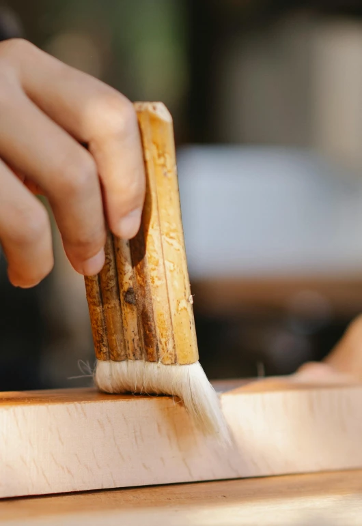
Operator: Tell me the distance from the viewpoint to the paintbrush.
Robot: 0.324 metres.
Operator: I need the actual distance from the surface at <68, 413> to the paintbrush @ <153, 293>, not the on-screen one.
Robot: 0.054 metres.
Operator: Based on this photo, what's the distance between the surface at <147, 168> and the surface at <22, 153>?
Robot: 0.046 metres.
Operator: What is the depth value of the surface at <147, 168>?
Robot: 0.313 metres.
